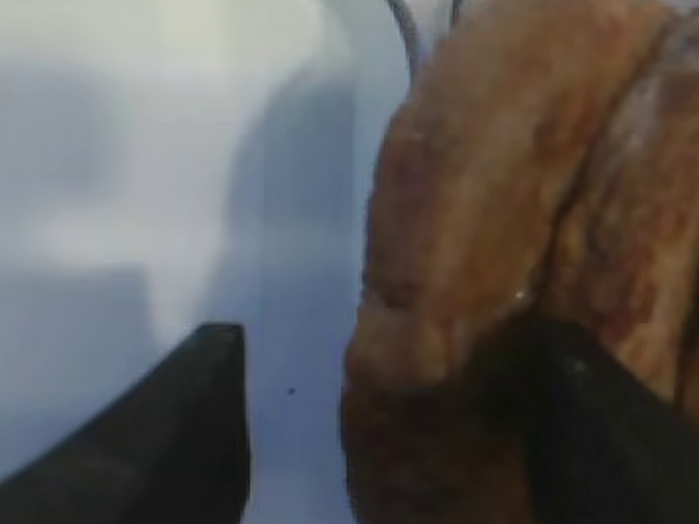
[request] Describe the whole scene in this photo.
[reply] This is a blurry close-up of brown, browned-looking pieces lined up side by side on the right, which look like food. To the left is a smooth, pale bluish surface with soft reflections and shadows. Dark gripper fingers reach in from the bottom of the view.
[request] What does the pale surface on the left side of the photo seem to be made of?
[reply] Smooth, shiny plastic or metal
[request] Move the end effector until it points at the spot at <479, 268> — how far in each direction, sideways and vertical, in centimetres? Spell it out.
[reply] right by one centimetre, then up by two centimetres
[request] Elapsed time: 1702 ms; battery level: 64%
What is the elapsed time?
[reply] 1702 ms
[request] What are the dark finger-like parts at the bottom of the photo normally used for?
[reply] Gripping and picking things up
